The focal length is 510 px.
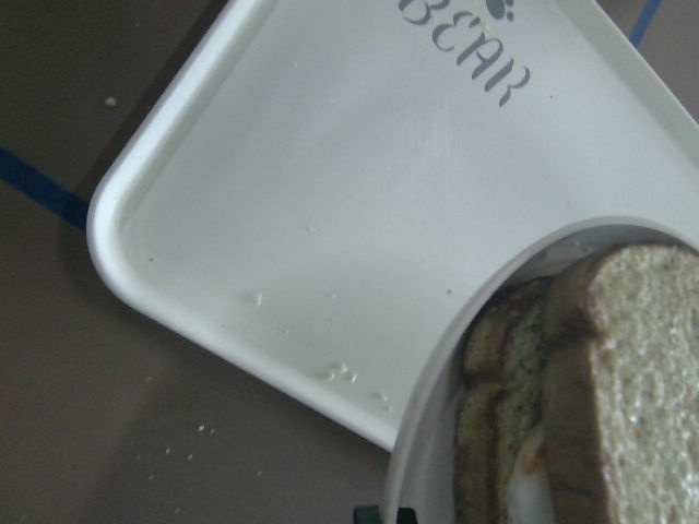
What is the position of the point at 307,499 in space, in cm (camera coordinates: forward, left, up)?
(23.6, 2.0, -10.9)

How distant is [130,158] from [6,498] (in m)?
0.135

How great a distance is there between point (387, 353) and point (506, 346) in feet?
0.300

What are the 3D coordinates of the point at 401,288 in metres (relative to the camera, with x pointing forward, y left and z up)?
(0.252, -0.025, -0.012)

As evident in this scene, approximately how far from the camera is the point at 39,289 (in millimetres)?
191

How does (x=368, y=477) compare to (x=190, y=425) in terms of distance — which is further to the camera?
(x=368, y=477)

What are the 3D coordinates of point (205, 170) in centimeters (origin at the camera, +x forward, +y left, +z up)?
(21.3, 6.0, 4.0)

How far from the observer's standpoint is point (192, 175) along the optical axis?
0.692 ft

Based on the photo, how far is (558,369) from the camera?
0.153 metres

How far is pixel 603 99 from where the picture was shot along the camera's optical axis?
306 mm

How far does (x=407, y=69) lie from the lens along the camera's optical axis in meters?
0.252

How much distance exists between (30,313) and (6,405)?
0.114 ft

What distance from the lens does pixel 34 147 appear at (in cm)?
18.9

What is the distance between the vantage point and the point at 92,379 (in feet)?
0.651

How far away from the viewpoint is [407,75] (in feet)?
0.827

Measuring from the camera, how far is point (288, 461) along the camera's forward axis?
0.232 meters

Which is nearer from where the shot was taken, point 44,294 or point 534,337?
point 534,337

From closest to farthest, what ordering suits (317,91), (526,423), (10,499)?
1. (526,423)
2. (10,499)
3. (317,91)

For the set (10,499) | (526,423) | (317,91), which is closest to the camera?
(526,423)

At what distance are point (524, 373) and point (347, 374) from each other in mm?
100

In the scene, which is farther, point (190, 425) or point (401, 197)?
point (401, 197)

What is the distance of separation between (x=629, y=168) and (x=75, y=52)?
0.306 meters

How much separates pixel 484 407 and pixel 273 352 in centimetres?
9.8
